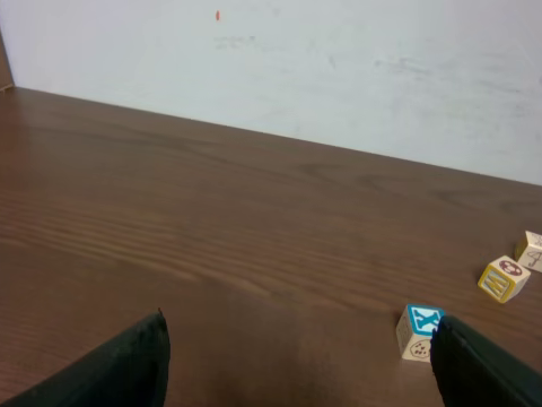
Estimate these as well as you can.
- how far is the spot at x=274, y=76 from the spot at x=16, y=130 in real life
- 0.372m.
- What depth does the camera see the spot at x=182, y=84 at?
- 0.602m.
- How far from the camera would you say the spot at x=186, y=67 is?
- 0.586m.
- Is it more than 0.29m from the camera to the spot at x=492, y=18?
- Yes.
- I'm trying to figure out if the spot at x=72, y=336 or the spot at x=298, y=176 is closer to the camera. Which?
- The spot at x=72, y=336.
